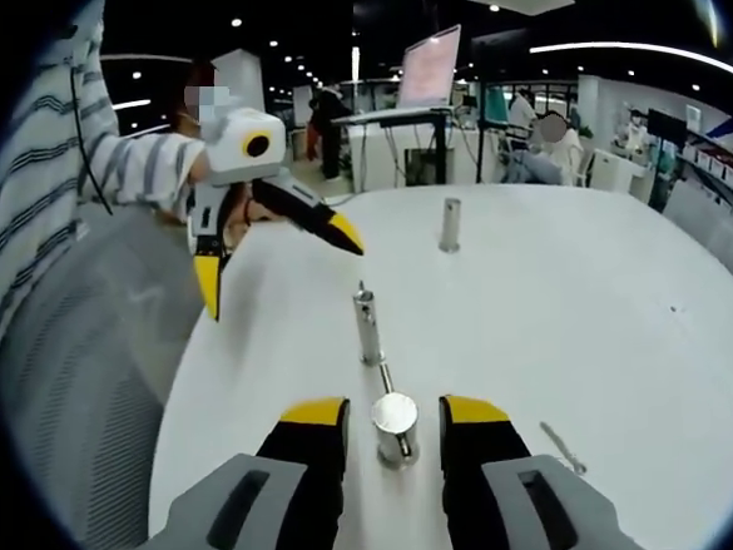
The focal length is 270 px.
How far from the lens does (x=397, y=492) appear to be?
11.4cm

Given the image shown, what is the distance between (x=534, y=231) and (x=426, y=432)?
0.35m

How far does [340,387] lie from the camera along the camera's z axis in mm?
183

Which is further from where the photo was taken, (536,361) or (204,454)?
(536,361)

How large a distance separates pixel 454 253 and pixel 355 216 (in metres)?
0.19

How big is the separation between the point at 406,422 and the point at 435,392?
0.09m

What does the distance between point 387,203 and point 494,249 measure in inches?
9.10

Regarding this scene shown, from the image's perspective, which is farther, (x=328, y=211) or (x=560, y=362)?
(x=328, y=211)

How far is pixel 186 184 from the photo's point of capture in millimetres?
242

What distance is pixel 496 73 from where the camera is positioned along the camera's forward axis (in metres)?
1.30

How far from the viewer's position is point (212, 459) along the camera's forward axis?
0.13 meters

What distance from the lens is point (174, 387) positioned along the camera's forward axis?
0.599 ft

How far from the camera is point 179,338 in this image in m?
0.24

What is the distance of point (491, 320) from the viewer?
0.720 feet

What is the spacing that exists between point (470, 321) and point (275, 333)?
179 mm

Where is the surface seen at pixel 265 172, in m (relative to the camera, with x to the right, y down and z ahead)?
(-0.101, -0.101, 0.235)

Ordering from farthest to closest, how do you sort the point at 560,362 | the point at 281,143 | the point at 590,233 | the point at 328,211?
the point at 590,233
the point at 328,211
the point at 281,143
the point at 560,362

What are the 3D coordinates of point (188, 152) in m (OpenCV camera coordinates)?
(-0.202, -0.137, 0.226)

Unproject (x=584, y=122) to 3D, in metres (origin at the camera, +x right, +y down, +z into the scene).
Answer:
(4.010, -2.958, 3.094)

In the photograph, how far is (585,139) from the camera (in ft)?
7.82

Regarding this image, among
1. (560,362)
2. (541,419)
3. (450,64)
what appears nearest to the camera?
(541,419)

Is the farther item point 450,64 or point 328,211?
point 450,64

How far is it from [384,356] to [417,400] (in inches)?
1.85
